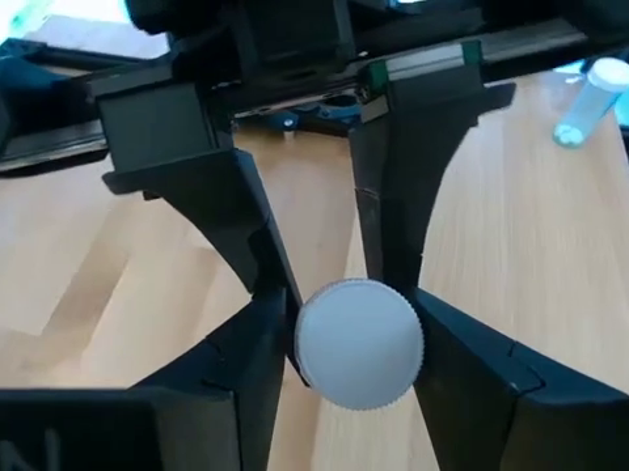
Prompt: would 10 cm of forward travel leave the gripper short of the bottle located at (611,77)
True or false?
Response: True

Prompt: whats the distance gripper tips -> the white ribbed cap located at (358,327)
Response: 0.016 m

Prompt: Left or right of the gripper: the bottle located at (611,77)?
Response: Right

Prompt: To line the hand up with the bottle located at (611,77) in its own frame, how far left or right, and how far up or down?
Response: Right 0.192 m; up 0.061 m

